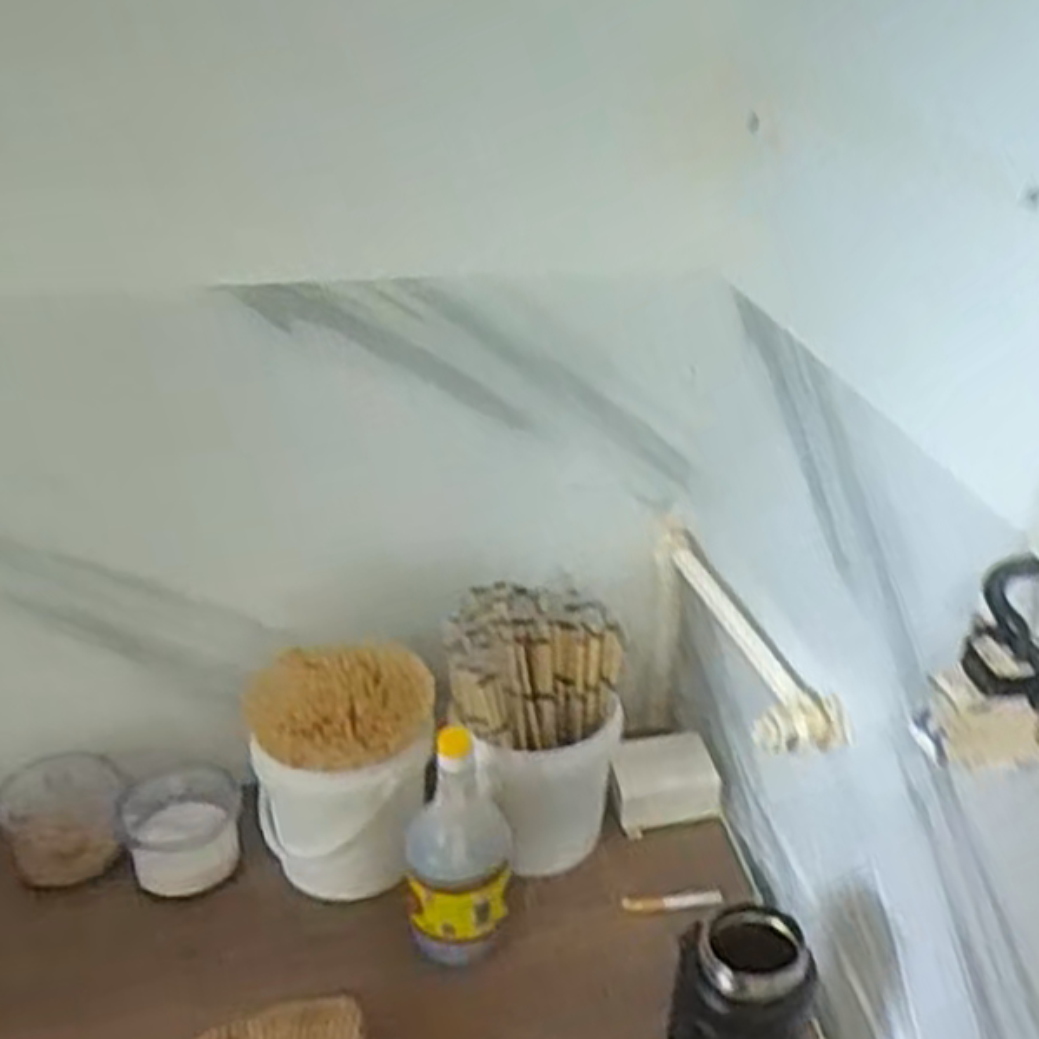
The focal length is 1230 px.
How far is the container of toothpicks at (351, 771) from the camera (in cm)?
113.1
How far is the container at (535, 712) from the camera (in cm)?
115.6
